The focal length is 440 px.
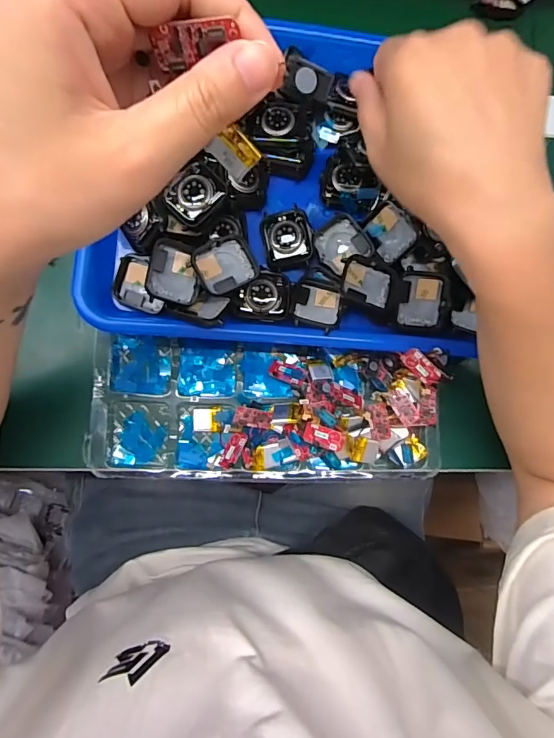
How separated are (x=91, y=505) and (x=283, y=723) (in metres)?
0.367

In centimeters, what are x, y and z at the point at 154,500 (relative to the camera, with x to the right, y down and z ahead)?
(-14.2, 15.2, 50.8)

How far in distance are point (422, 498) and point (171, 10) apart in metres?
0.546

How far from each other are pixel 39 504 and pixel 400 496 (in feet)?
2.111

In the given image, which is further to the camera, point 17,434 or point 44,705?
point 17,434

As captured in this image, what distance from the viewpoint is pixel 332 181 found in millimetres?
337

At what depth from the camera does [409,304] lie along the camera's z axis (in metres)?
0.329

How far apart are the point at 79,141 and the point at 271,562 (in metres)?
0.346

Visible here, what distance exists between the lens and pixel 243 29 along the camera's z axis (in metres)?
0.131

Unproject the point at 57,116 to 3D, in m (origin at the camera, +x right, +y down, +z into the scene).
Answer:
(-0.057, -0.066, 0.115)

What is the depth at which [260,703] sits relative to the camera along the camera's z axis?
0.230 metres

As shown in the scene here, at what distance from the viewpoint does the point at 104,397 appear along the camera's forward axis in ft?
1.055

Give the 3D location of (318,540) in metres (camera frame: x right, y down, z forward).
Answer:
(0.041, 0.170, 0.438)

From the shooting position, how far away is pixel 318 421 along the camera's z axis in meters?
0.321

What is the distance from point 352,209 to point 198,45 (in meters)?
0.222

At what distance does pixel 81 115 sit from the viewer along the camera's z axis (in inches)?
4.66

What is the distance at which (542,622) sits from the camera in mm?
237

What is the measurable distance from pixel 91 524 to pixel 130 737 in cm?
33.3

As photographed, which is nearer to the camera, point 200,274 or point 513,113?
point 513,113

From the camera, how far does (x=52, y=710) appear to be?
226mm

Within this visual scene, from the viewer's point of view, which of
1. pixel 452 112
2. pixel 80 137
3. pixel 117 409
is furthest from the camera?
pixel 117 409

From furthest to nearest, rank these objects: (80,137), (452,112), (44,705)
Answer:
(44,705) > (452,112) > (80,137)

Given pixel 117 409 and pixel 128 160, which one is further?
pixel 117 409
